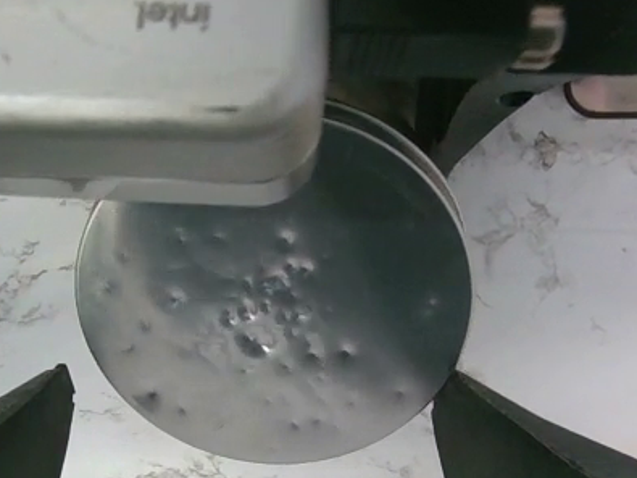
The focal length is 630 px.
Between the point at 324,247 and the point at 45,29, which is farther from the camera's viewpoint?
the point at 324,247

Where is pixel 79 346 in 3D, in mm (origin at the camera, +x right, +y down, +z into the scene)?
(-99, 44, 250)

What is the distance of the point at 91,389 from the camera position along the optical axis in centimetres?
25.8

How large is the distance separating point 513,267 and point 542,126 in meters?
0.051

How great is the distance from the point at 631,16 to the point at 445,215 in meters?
0.042

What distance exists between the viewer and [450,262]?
126 mm

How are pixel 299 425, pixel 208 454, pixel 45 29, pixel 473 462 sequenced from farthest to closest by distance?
1. pixel 208 454
2. pixel 299 425
3. pixel 473 462
4. pixel 45 29

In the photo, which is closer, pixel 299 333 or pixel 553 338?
pixel 299 333

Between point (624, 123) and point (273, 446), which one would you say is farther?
point (624, 123)

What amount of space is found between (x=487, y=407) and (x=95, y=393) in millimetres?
195

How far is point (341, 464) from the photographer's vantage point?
27.5 cm

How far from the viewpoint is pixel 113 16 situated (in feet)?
0.150

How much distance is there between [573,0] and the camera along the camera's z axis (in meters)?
0.102

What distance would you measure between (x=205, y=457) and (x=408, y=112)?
0.172 meters

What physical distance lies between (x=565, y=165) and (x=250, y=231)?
0.141 m

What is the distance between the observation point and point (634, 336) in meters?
0.252

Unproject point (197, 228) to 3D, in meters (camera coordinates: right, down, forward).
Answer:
(-0.024, -0.002, 0.124)

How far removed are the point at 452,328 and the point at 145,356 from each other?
66 millimetres

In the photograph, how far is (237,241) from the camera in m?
0.125

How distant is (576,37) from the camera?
0.344ft

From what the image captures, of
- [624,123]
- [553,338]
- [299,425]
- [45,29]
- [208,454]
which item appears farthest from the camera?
[208,454]

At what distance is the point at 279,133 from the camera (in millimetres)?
49

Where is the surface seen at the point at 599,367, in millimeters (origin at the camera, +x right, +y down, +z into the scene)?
(111, 51, 257)
